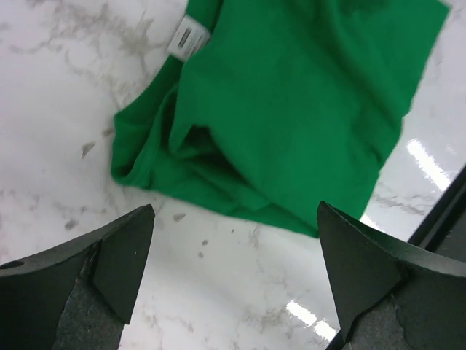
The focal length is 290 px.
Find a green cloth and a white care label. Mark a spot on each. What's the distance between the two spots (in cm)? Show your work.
Green cloth: at (277, 122), depth ≈ 22.8 cm
White care label: at (191, 36), depth ≈ 22.8 cm
Difference across the image ≈ 9.8 cm
Depth difference = 22.8 - 22.8 = 0.0 cm
Straight-line distance = √(difference across the image² + depth difference²) = √(9.8² + 0.0²) = 9.8 cm
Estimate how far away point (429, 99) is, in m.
0.30
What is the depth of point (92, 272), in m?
0.09
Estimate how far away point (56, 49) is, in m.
0.21
